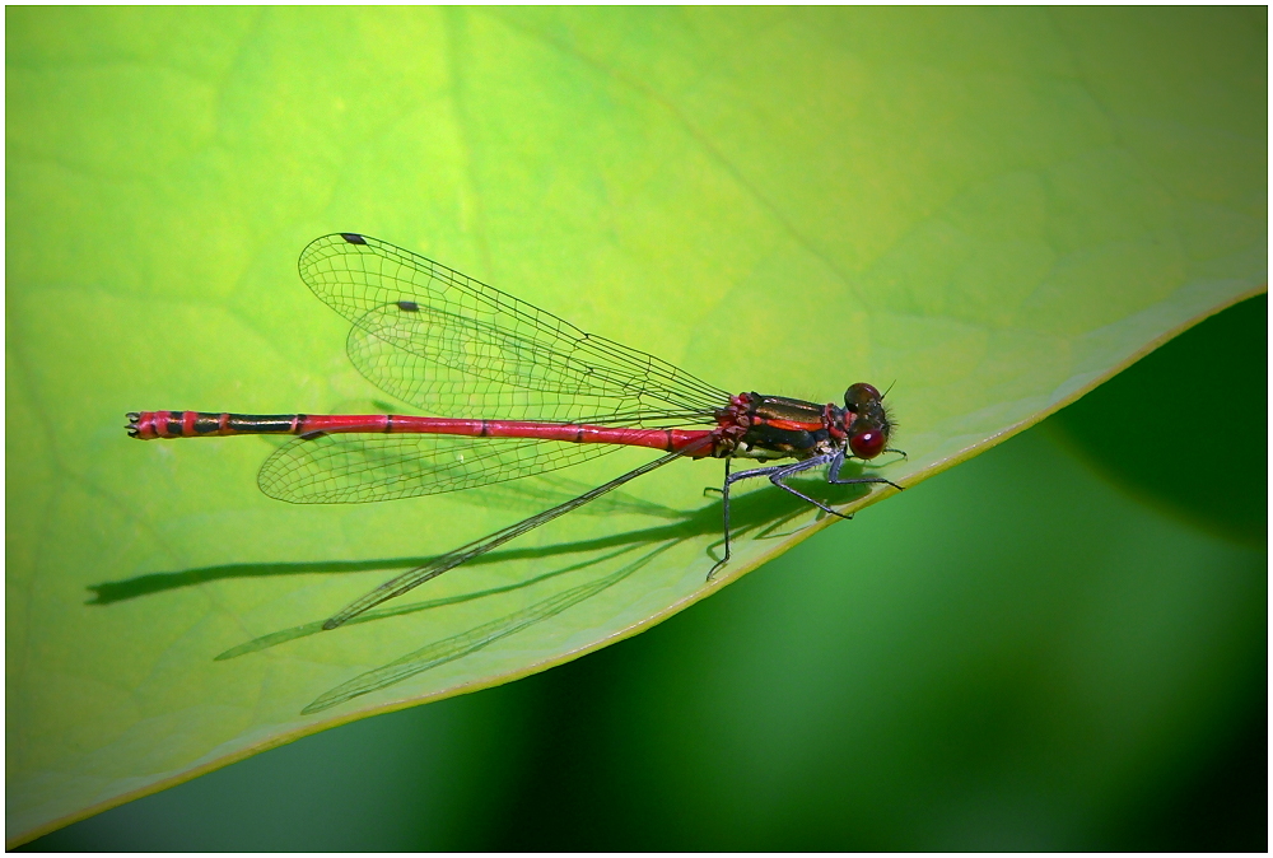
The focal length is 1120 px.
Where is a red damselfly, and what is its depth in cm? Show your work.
Pixel: (509, 405)
Opposite edges: (127, 418), (885, 437)
Size in the image = √((885 − 127)² + (437 − 418)²) = 758 px
True size ≈ 3.5 cm
Depth = focal length × true size ÷ size in the image = 1120 × 3.5 ÷ 758 = 5.2 cm
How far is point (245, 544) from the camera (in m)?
0.039
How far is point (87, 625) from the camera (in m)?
0.036
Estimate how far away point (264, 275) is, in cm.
4.3
